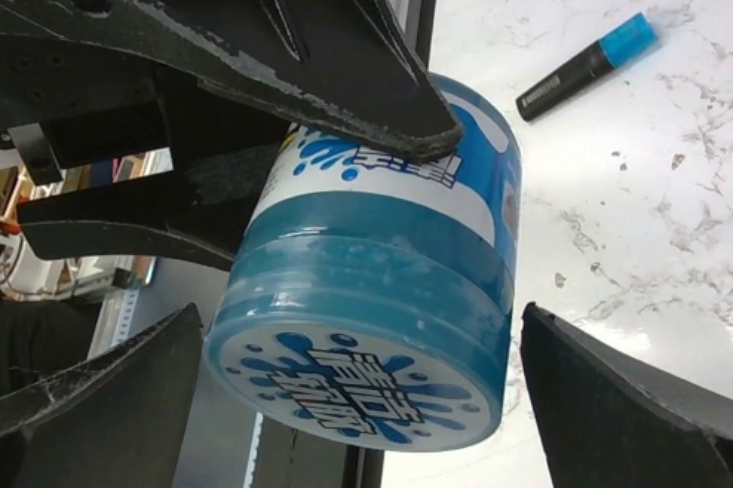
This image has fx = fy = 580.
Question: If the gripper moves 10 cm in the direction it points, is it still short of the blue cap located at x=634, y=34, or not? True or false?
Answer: true

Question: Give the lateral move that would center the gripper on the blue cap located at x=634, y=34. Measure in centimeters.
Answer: I'd say 18.8 cm right.

